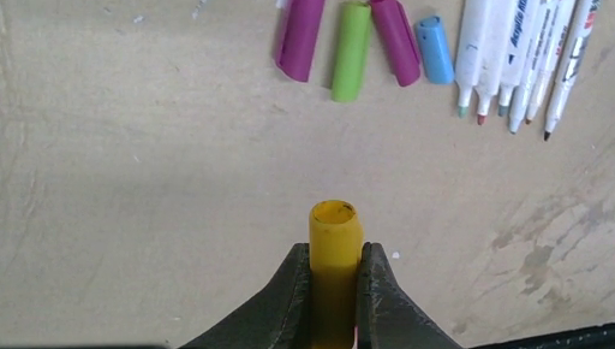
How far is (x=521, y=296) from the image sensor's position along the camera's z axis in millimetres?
373

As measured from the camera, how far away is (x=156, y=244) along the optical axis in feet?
0.81

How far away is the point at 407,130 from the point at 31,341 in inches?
8.01

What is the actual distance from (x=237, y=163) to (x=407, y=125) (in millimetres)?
86

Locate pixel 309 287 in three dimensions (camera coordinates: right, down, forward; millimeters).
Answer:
(1, 24, 112)

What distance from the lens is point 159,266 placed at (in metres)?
0.26

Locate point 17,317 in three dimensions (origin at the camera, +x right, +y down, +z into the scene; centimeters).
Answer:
(-12.8, 6.3, 24.6)

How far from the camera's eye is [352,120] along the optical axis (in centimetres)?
24.4

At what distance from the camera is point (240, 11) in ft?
0.67

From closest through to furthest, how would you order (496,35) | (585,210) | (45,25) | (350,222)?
(350,222)
(45,25)
(496,35)
(585,210)

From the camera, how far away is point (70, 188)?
8.70 inches

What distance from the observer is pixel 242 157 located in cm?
23.7

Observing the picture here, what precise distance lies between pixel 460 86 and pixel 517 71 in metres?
0.03

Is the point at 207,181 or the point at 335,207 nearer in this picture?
the point at 335,207

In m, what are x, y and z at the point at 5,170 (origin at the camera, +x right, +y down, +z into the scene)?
(-0.113, -0.002, 0.209)

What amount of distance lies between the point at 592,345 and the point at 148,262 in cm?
39.6

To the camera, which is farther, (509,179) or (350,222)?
(509,179)

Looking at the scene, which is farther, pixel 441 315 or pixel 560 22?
pixel 441 315

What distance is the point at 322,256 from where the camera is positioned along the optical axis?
4.60 inches

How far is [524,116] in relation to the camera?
27.2 cm

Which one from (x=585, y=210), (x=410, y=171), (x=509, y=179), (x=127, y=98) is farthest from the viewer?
(x=585, y=210)

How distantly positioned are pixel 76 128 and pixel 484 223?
230mm

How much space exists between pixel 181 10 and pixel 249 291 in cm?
15.1
